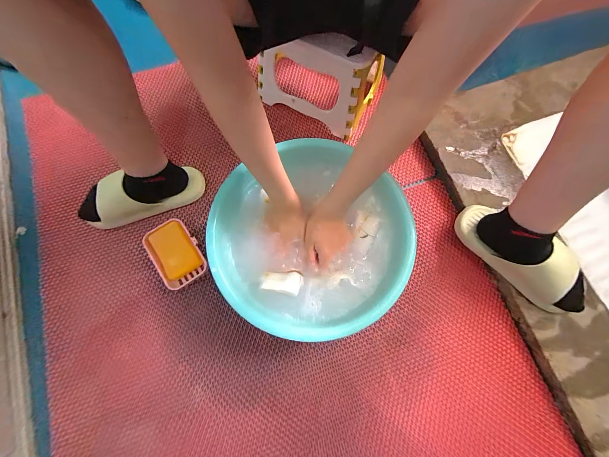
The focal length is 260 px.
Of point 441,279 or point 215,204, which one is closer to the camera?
point 215,204

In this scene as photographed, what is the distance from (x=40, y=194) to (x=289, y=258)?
546 millimetres

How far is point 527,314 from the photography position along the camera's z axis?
1.576 ft

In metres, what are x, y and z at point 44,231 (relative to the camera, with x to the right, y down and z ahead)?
(-0.524, 0.007, 0.519)

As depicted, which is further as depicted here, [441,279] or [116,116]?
[441,279]

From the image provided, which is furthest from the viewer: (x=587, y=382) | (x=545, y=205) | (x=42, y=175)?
(x=42, y=175)

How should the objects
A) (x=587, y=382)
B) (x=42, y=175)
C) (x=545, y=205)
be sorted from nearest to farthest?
(x=545, y=205)
(x=587, y=382)
(x=42, y=175)

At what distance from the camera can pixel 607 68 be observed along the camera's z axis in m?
0.28

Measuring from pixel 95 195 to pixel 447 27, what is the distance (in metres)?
0.61

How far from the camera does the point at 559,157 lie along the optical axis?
1.126ft

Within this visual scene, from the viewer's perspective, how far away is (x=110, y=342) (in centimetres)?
47.9

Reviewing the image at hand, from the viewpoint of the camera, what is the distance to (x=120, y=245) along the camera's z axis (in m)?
0.53

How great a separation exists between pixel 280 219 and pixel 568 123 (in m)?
0.41

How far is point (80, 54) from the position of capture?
1.046ft

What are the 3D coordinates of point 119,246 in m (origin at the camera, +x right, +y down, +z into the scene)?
(-0.379, 0.036, 0.527)

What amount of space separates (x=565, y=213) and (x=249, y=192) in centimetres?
48.3

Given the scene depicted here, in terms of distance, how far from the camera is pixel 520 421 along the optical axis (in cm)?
46.3

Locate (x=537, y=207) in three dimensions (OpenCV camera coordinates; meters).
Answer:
(0.340, -0.031, 0.376)

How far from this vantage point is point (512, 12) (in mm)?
199

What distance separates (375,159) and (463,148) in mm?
353

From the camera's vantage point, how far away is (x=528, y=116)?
57.3 centimetres

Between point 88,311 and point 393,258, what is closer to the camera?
point 393,258

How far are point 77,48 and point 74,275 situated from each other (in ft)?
1.33
